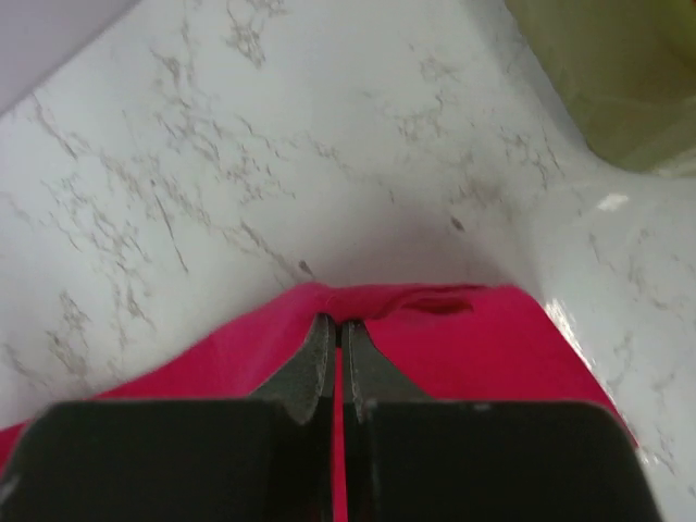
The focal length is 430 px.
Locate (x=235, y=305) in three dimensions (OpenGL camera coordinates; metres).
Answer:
(-0.099, -0.038, -0.379)

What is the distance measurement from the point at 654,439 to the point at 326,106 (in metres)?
0.340

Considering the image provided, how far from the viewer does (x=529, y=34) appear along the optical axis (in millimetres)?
283

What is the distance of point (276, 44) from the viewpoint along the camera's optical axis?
0.371 meters

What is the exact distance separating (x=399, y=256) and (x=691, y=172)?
7.68 inches

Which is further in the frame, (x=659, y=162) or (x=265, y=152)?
(x=265, y=152)

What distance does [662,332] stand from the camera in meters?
0.278

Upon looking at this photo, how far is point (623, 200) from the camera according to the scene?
0.286m

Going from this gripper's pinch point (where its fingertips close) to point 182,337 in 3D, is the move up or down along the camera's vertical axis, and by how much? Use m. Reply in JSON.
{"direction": "down", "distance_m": 0.050}

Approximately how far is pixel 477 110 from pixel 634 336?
0.631 feet

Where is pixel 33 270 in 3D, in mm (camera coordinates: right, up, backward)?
(-343, -9, -460)

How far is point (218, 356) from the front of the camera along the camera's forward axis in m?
0.378

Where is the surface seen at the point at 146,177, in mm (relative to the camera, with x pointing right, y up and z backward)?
(-196, 83, -413)

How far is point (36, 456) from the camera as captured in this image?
32mm

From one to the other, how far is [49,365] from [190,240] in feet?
0.735

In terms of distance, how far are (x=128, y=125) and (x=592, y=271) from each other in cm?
43.3

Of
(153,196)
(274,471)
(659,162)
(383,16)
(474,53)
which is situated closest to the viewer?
(274,471)

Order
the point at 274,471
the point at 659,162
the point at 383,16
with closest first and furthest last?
the point at 274,471 < the point at 659,162 < the point at 383,16

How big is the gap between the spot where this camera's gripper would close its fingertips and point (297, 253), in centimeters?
21.7

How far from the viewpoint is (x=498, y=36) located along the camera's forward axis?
0.313 metres

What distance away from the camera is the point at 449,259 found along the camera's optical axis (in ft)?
1.054

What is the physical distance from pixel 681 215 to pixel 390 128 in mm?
208

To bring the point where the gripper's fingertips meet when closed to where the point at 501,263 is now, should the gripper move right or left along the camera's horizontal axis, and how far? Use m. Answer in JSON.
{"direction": "right", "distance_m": 0.116}

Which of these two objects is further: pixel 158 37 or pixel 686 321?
pixel 158 37

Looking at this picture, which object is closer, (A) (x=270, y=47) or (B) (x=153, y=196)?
(A) (x=270, y=47)

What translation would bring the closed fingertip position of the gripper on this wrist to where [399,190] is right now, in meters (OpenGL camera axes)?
(0.044, 0.077, -0.185)

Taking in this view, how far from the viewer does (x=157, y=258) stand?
408 mm
